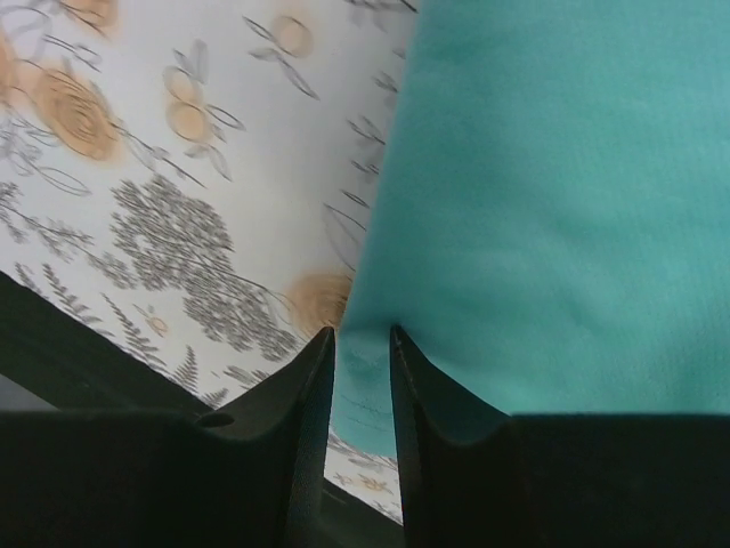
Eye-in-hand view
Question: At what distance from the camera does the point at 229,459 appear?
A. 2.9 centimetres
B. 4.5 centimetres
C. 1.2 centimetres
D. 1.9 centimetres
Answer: B.

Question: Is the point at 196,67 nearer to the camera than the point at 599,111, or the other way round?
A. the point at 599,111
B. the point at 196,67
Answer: A.

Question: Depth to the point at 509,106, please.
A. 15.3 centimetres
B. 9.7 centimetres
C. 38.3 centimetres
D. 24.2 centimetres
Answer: B.

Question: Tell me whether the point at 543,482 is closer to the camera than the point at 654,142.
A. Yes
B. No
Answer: A.

